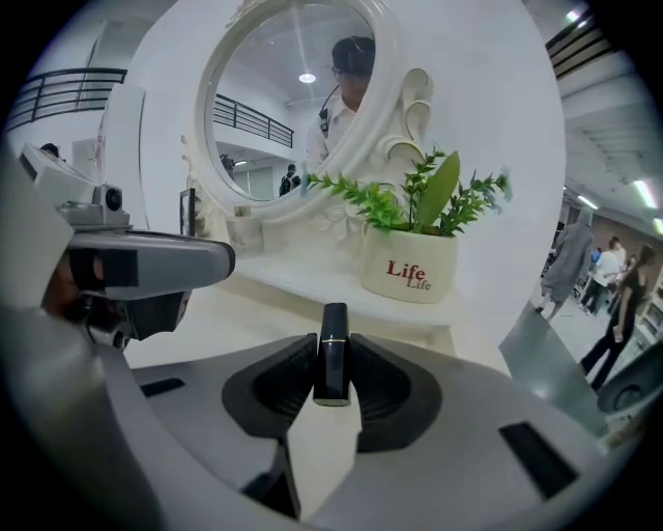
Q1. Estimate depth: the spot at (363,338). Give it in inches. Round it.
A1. 4

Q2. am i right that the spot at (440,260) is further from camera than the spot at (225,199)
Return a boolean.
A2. false

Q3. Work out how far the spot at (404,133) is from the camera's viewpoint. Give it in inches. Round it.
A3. 7

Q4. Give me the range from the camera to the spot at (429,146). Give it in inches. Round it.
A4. 7

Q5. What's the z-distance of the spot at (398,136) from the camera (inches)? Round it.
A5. 7

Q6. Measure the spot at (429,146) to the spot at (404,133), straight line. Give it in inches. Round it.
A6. 2

